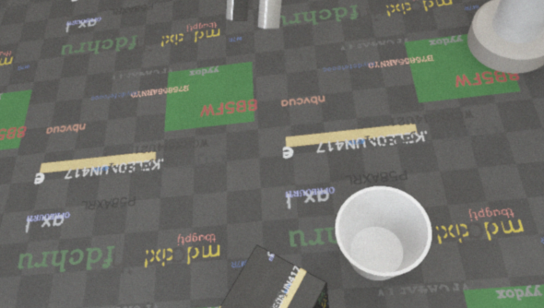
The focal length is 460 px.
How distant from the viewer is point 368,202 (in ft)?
1.586

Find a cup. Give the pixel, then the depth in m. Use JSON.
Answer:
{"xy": [383, 232], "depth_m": 0.521}

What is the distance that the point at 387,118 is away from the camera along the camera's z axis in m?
0.594

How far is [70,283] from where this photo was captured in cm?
54.2

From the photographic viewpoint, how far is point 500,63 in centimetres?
59.0

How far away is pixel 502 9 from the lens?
56.6cm

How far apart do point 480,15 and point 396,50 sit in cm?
11.2

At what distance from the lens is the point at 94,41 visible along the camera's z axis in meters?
0.725

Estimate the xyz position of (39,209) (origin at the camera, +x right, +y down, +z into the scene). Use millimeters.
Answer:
(-306, 74, 595)

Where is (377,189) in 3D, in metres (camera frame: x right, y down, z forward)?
(0.106, 0.036, 0.466)

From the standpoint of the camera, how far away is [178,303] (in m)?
0.516

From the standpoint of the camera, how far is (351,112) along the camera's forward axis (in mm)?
605
